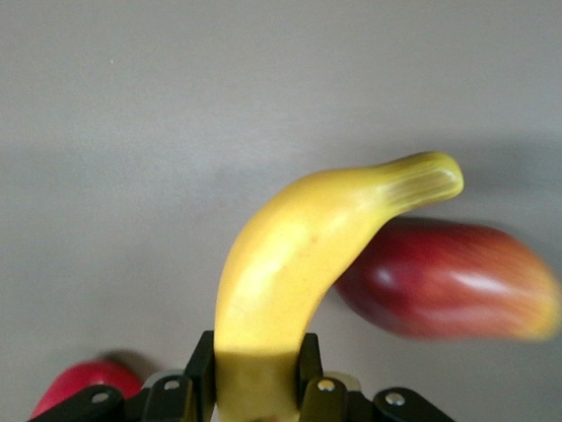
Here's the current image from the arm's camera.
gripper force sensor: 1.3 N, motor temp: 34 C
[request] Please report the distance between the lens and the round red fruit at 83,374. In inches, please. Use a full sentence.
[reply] The depth of the round red fruit at 83,374 is 10.2 inches.
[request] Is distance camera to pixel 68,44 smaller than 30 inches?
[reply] Yes.
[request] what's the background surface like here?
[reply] It's a plain, smooth grey surface.
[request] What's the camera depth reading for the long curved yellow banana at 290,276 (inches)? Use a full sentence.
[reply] Relative to the camera, the long curved yellow banana at 290,276 sits at a depth of 5.0 inches.
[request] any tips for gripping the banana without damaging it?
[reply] Close the jaws gently around the middle and stop at light contact so it doesn't get squashed.
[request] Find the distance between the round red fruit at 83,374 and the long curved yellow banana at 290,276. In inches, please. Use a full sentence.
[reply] The 3D distance between the round red fruit at 83,374 and the long curved yellow banana at 290,276 comes to 8.3 inches.
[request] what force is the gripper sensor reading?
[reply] The gripper force sensor reads 1.3 N.
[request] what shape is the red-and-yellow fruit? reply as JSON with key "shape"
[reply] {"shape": "oblong"}
